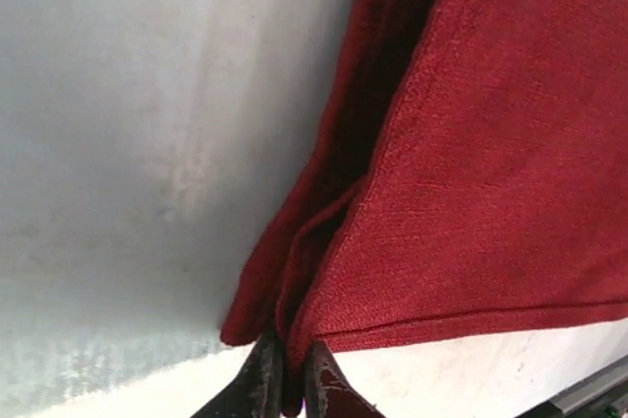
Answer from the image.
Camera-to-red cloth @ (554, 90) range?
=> 6 in.
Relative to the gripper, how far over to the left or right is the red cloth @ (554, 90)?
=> Right 3 in.
